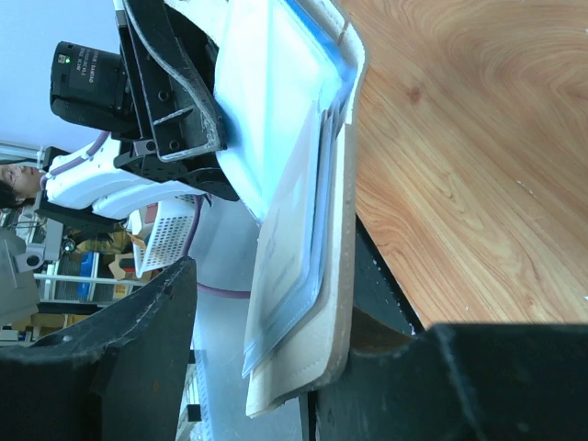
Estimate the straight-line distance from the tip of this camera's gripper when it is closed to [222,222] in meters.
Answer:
0.602

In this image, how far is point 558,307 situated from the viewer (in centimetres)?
22.4

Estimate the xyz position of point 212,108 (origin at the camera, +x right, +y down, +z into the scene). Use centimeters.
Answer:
(-3.8, -5.2, 18.0)

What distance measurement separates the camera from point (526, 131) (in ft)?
0.829

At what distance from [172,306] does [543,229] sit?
0.220 m

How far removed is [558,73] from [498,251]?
10.9 centimetres

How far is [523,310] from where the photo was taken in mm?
240

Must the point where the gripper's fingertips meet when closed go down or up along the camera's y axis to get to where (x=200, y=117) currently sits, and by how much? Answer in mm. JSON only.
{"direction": "up", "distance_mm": 71}

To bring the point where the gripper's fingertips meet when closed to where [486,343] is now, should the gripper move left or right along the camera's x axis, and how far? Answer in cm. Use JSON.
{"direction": "right", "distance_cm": 3.7}

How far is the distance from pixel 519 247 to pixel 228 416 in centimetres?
50.3

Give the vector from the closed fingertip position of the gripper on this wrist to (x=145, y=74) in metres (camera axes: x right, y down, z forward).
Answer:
(-0.068, -0.103, 0.076)

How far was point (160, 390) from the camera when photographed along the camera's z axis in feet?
0.295

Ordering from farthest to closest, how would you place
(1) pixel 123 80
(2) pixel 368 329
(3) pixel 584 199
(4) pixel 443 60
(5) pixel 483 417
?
(4) pixel 443 60
(1) pixel 123 80
(3) pixel 584 199
(2) pixel 368 329
(5) pixel 483 417

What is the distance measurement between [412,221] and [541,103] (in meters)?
0.118

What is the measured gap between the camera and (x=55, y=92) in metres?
0.277

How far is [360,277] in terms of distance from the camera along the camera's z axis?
0.370 meters

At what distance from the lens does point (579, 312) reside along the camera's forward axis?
0.215 meters

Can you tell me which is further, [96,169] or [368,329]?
[96,169]

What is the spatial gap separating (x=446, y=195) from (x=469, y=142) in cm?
3.9

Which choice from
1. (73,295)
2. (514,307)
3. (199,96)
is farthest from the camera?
(73,295)

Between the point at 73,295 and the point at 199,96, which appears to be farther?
the point at 73,295

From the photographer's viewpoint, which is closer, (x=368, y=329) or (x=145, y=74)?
(x=368, y=329)

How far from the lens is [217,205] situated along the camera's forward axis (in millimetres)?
786

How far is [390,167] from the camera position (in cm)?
35.4

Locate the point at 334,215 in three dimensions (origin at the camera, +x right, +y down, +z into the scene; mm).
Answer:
(8, -1, 82)

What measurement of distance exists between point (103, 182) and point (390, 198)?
31.6 cm

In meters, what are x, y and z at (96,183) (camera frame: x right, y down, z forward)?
(-0.231, -0.044, 0.441)
